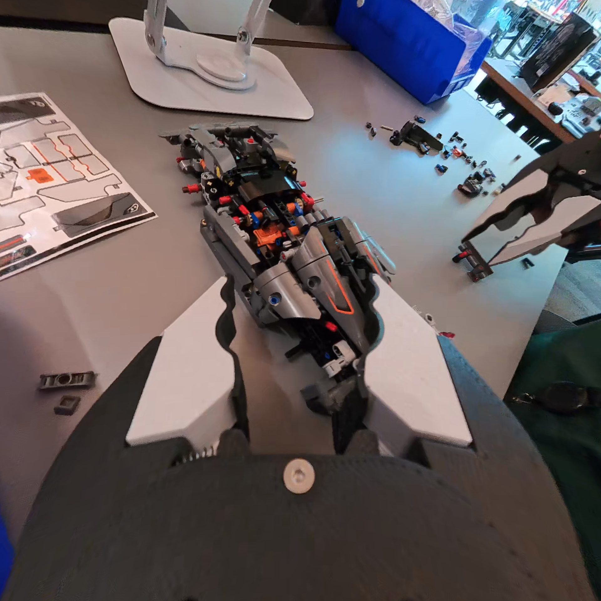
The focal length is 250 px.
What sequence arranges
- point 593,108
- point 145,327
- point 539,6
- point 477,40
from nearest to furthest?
point 145,327 → point 477,40 → point 593,108 → point 539,6

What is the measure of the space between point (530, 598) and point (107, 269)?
231 mm

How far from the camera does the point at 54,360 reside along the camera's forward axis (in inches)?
5.75

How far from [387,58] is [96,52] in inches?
20.78

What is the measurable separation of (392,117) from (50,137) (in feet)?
1.597

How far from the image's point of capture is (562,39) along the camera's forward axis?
133.3cm

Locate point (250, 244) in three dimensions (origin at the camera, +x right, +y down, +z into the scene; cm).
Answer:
(-4.1, -4.6, 20.5)

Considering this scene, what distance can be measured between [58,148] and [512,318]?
489mm

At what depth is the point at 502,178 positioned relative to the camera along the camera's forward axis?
494 millimetres

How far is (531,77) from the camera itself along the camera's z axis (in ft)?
4.710

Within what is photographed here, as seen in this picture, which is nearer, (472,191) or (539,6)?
(472,191)

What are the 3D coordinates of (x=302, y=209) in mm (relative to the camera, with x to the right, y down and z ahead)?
(1, -82, 227)

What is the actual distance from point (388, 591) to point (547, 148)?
2.283 meters

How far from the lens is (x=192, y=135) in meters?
0.209

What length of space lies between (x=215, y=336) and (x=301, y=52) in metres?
0.579

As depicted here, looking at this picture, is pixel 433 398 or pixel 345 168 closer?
pixel 433 398

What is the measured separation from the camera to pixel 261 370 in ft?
0.597

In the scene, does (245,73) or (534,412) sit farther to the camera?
(245,73)

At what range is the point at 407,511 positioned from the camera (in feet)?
0.146

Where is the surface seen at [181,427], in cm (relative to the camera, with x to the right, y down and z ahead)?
(-2.9, 3.1, 6.1)

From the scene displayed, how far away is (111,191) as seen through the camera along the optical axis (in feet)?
0.669

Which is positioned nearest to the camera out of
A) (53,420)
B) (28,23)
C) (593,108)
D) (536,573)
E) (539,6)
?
(536,573)

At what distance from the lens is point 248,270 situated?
174 mm
